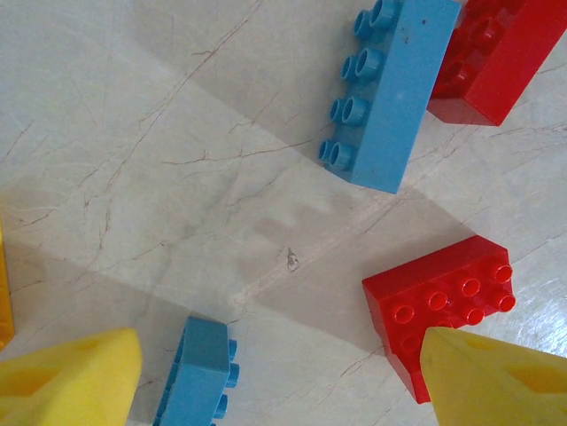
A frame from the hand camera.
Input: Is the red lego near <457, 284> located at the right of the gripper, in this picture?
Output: Yes
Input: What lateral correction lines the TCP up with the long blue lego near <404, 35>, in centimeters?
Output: For the long blue lego near <404, 35>: 3.9 cm right.
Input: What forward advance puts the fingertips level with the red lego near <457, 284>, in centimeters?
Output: About 5.5 cm.
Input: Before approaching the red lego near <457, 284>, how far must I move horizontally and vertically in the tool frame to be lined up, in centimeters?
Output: The sideways and vertical offset from the gripper's axis to the red lego near <457, 284> is 7.8 cm right and 2.2 cm down.
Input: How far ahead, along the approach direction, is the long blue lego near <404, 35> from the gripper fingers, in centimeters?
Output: Looks like 5.4 cm.
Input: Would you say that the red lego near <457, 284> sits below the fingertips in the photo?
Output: No.
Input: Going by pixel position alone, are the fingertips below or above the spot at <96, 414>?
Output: In the photo, the fingertips are above the spot at <96, 414>.
